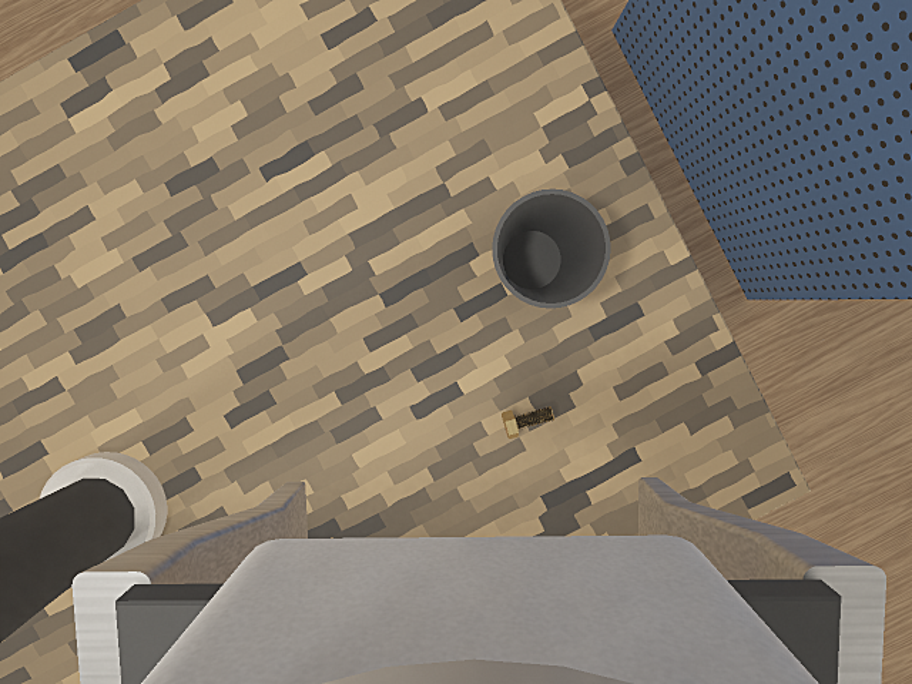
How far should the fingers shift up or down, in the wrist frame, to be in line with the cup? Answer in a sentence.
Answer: In the wrist camera image, the vertical offset of the cup from the gripper's pointing line is 8.9 cm up.
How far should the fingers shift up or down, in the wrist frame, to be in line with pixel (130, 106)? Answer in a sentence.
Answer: In the wrist camera image, the vertical offset of pixel (130, 106) from the gripper's pointing line is 19.5 cm up.
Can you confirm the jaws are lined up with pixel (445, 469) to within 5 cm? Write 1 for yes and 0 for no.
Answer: 0
